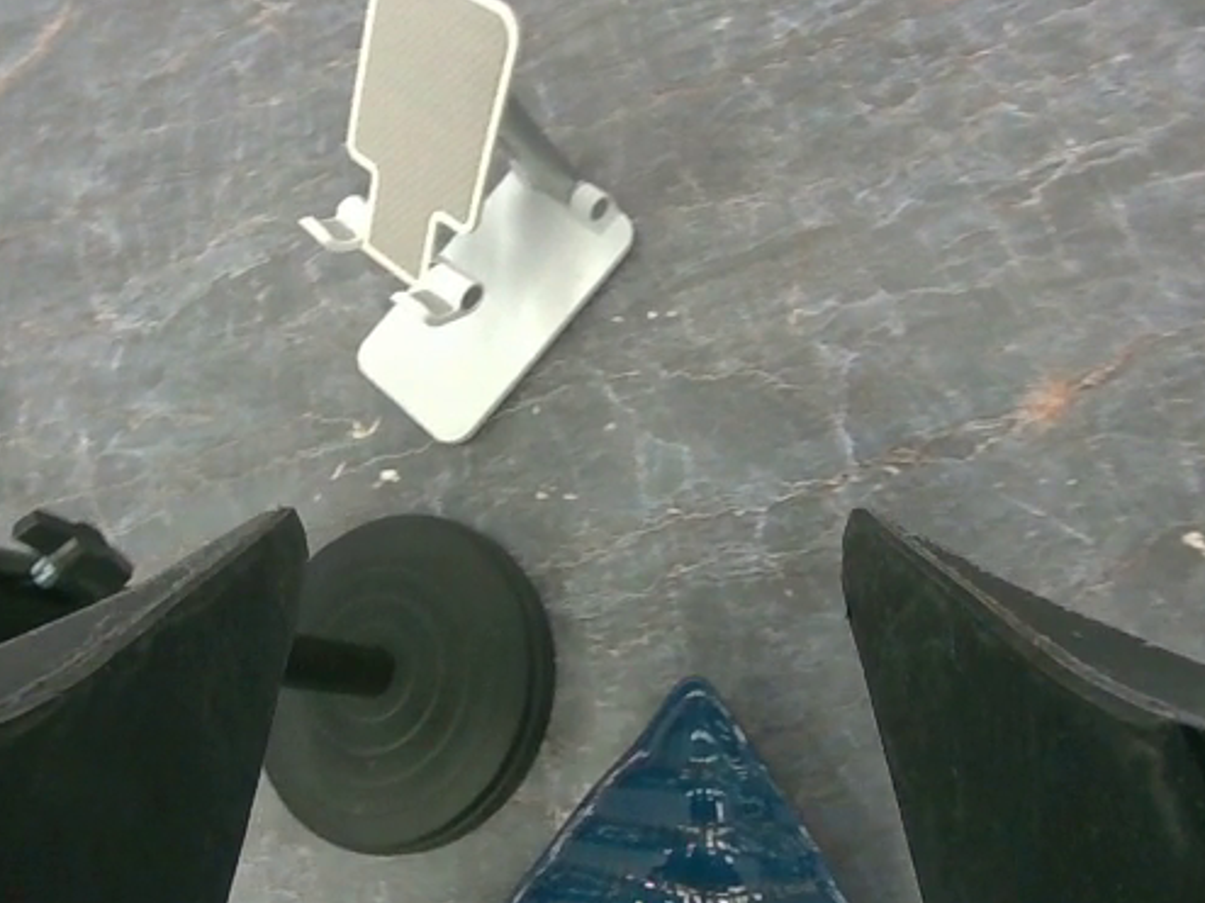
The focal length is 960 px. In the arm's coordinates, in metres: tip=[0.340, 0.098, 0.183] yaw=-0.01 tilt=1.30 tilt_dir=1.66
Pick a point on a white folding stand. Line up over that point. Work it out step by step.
White folding stand: pixel (536, 283)
Spot straight below the gripper: (759, 673)
Error right in the image ≈ -0.070 m
Error up in the image ≈ 0.144 m
Image right, in the arm's axes = (cos(yaw), sin(yaw)) = (cos(-0.01), sin(-0.01)) = (1.000, -0.010)
Image up, in the arm's axes = (-sin(yaw), cos(yaw)) = (0.010, 1.000)
Move = error right × image right + error up × image up = -0.070 × (1.000, -0.010) + 0.144 × (0.010, 1.000) = (-0.069, 0.145) m
Target = tip + move = (0.340, 0.098) + (-0.069, 0.145) = (0.271, 0.243) m
Length of the move = √((-0.069)² + 0.145²) = 0.161 m
Lined up before the move (within 0.02 m)? 0.161 ≥ 0.02, so no
